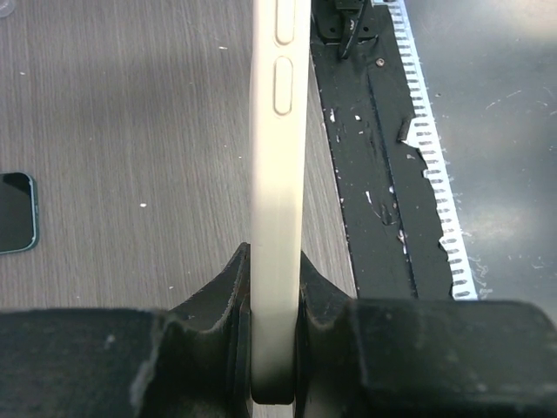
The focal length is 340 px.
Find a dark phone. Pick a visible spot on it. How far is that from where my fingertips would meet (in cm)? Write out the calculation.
Where the fingertips would meet: at (271, 252), depth ~ 14.9 cm
Dark phone: at (18, 191), depth ~ 29.8 cm
Forward = object depth - fingertip depth = 29.8 - 14.9 = 14.9 cm
Right of the fingertips ~ -22.6 cm
Down from the fingertips ~ -3.6 cm
Straight-line distance = sqrt(forward**2 + right**2 + down**2) = sqrt(14.9**2 + (-22.6)**2 + (-3.6)**2) = 27.3 cm
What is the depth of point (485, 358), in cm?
3.1
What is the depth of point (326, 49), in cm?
38.1
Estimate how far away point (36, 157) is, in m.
0.310
